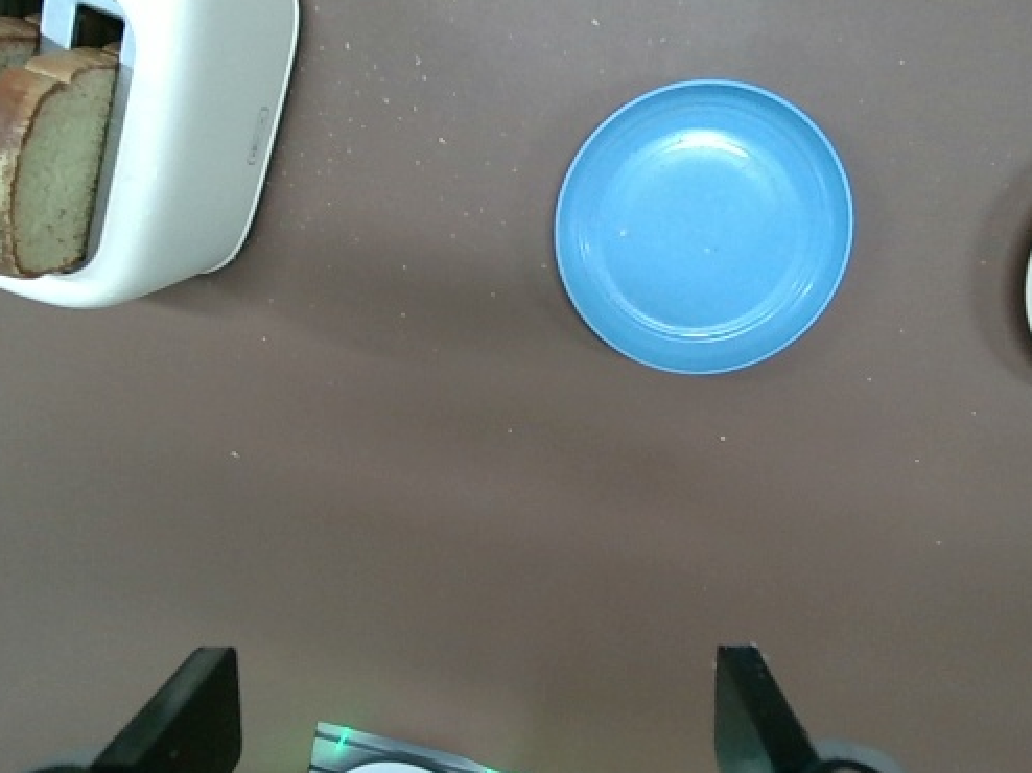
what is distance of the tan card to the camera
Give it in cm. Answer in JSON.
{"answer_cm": null}
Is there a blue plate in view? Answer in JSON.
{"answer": true}
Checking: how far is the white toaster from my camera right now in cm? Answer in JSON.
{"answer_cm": 42.6}
